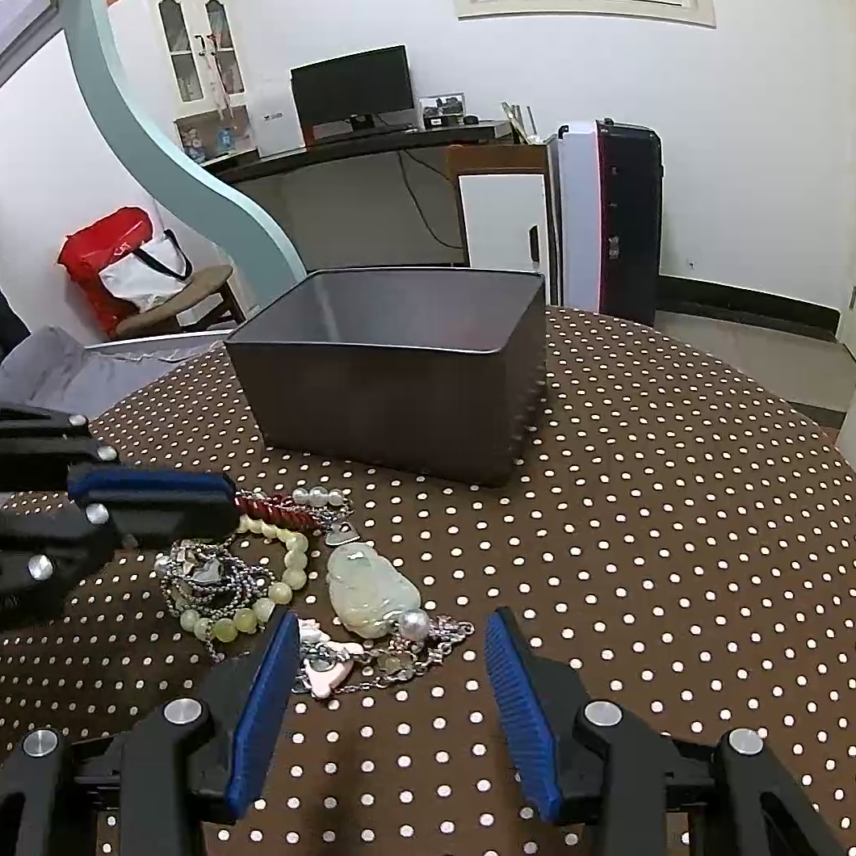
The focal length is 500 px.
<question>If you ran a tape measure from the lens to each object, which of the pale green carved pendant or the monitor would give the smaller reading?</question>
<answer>the pale green carved pendant</answer>
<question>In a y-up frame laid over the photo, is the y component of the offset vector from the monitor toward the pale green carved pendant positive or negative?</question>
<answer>negative</answer>
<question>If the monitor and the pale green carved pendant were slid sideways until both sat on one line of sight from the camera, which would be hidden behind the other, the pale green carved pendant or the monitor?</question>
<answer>the monitor</answer>
